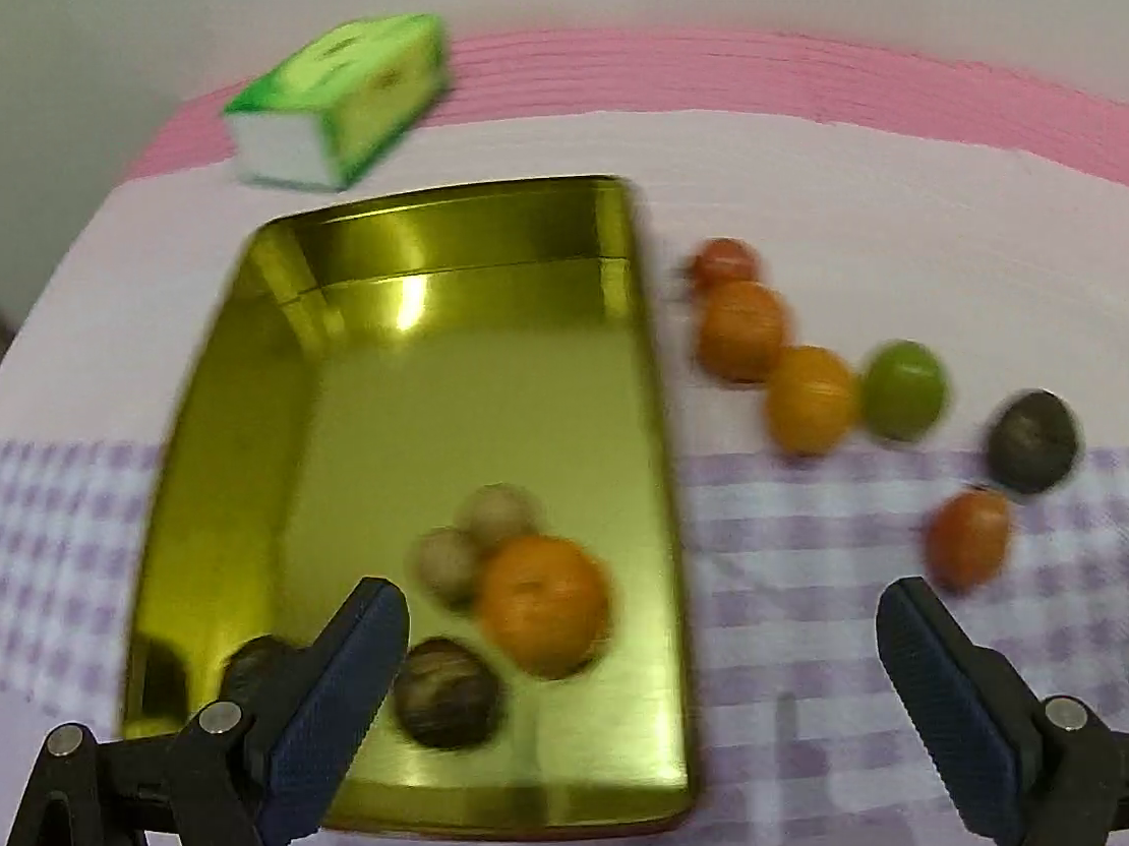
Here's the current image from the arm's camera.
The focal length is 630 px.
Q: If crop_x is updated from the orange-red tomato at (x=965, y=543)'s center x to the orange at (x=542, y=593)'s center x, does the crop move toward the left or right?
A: left
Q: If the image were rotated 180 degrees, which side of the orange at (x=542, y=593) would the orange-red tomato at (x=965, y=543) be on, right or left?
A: left
